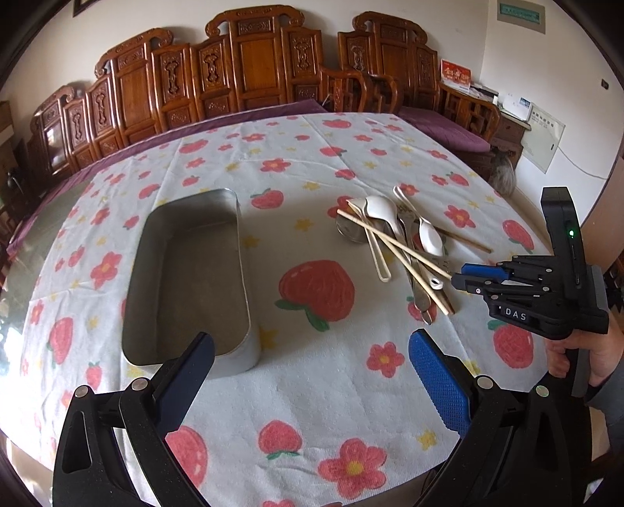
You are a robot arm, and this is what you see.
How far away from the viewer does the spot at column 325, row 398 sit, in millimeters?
181 millimeters.

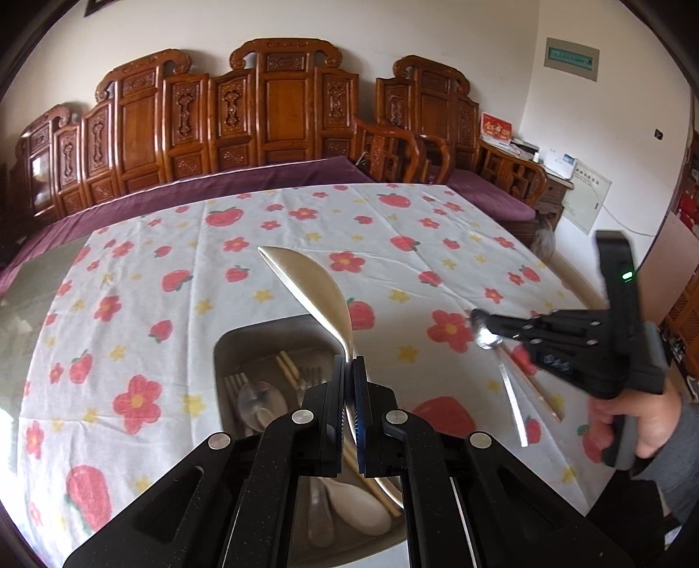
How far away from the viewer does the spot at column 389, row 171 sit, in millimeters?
918 millimeters.

